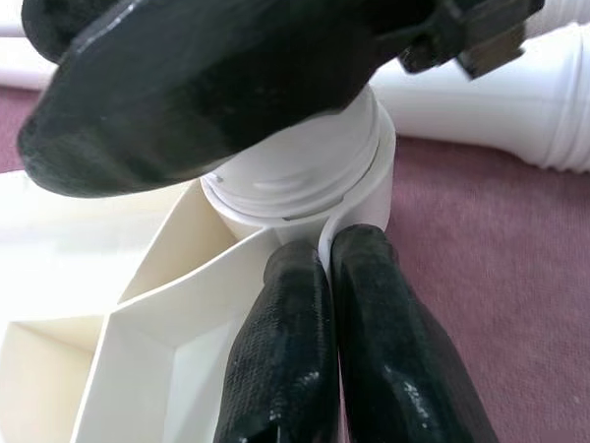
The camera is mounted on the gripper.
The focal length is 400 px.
Distance of the spot at pixel <558, 225> from the lens (millimetres)? Return JSON.
=> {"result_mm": 130}
Say the depth of the spot at pixel <452, 261>. In millimetres, please. Return JSON.
=> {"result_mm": 132}
Does the spot at pixel <556, 233> fall at a range of less than 82 mm from the camera? Return JSON.
=> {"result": false}
Determine whether the spot at pixel <368, 137> is positioned farther from the camera than the spot at pixel <547, 253>. Return JSON.
=> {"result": false}
Determine whether the spot at pixel <477, 264> or the spot at pixel <387, 303> is closer to the camera. Return JSON.
=> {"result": "spot at pixel <387, 303>"}
